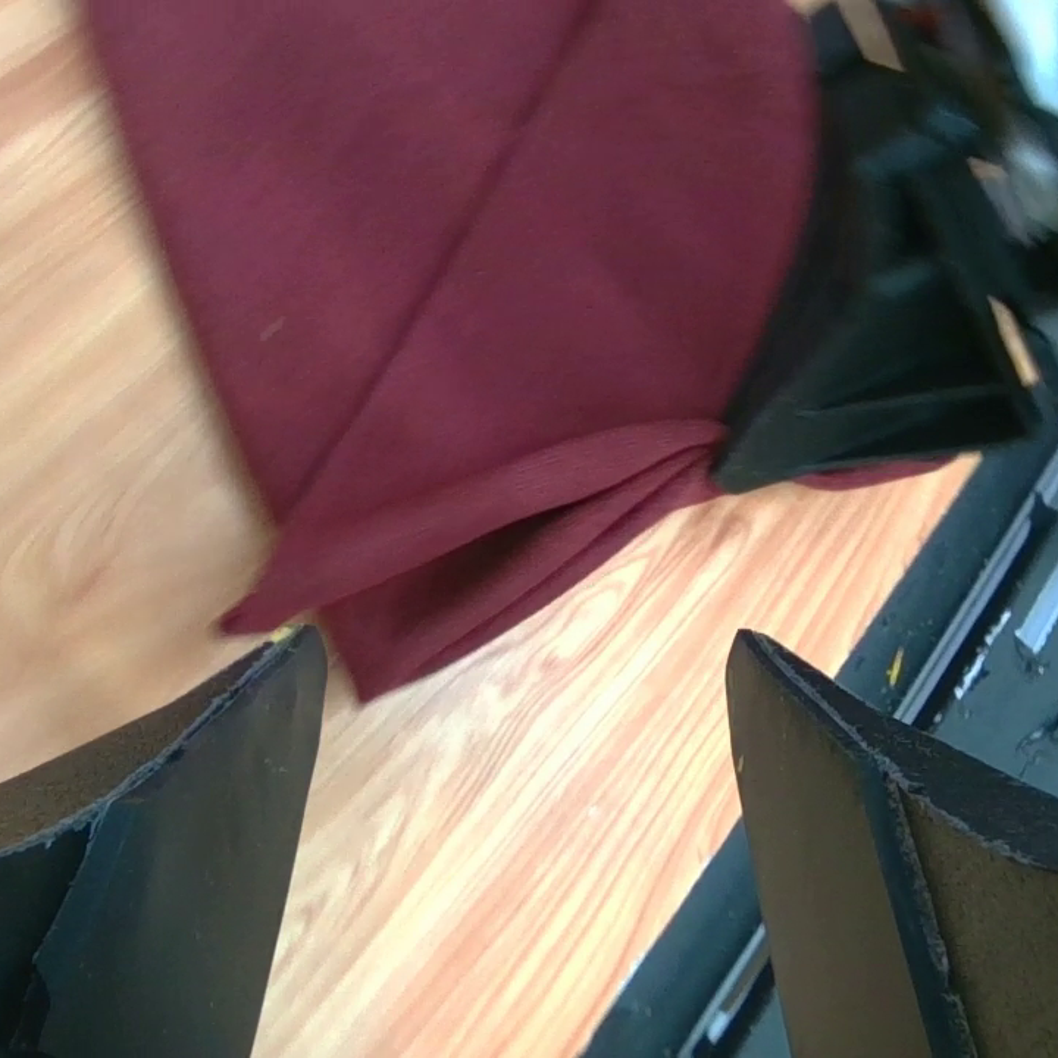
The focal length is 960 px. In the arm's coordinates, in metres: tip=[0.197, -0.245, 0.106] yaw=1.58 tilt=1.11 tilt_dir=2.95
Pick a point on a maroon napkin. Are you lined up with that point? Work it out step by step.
Maroon napkin: at (479, 188)
Where the gripper would land if lowered straight down: (378, 682)
Error right in the image ≈ 0.023 m
Error up in the image ≈ 0.140 m
Image right, in the arm's axes = (cos(yaw), sin(yaw)) = (cos(1.58), sin(1.58)) = (-0.009, 1.000)
Image up, in the arm's axes = (-sin(yaw), cos(yaw)) = (-1.000, -0.009)
Move = error right * image right + error up * image up = 0.023 * (-0.009, 1.000) + 0.140 * (-1.000, -0.009) = (-0.140, 0.022) m
New position = tip + move = (0.197, -0.245) + (-0.140, 0.022) = (0.057, -0.223) m
Length of the move = sqrt((-0.140)^2 + 0.022^2) = 0.142 m
Lined up (within 0.02 m)? 0.142 >= 0.02, so no
